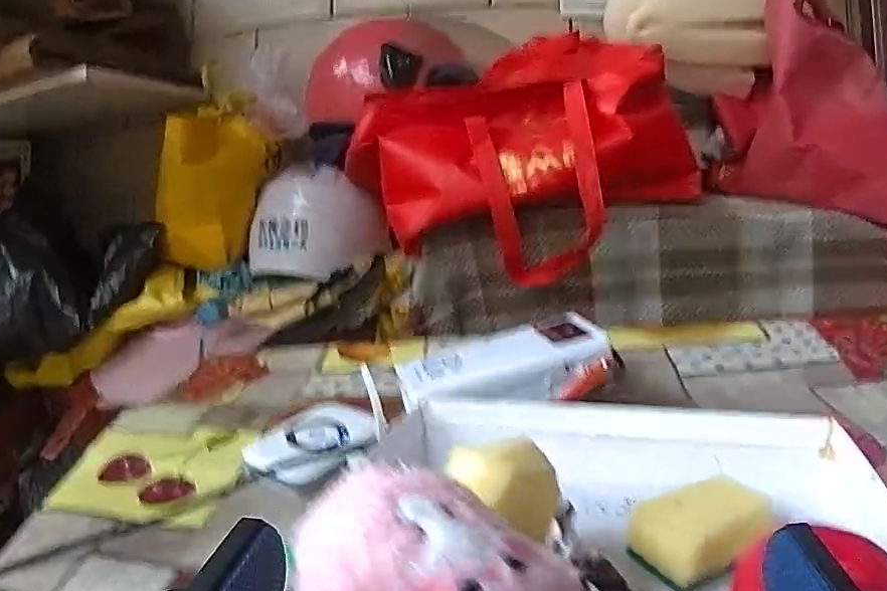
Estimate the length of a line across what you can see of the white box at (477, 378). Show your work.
True span ≈ 14.8 cm
Edge pixels: (402, 399), (610, 343)
Span in pixels = √((610 - 402)² + (399 - 343)²) = 215 px
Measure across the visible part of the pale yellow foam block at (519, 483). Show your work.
True span ≈ 4.1 cm
Edge pixels: (475, 446), (557, 514)
Span in pixels = √((557 - 475)² + (514 - 446)²) = 107 px
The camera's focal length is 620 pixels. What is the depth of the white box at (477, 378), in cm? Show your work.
Depth = focal length · true span / span in pixels = 620 · 14.8 / 215 = 42.7 cm
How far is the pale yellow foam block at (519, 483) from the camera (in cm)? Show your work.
Depth = focal length · true span / span in pixels = 620 · 4.1 / 107 = 23.8 cm
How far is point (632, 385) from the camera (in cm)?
48.7
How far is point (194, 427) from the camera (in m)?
0.406
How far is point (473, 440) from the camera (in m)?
0.355
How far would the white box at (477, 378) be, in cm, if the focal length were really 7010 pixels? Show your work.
Depth = focal length · true span / span in pixels = 7010 · 14.8 / 215 = 482.5 cm
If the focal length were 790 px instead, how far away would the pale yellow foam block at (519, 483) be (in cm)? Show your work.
Depth = focal length · true span / span in pixels = 790 · 4.1 / 107 = 30.3 cm
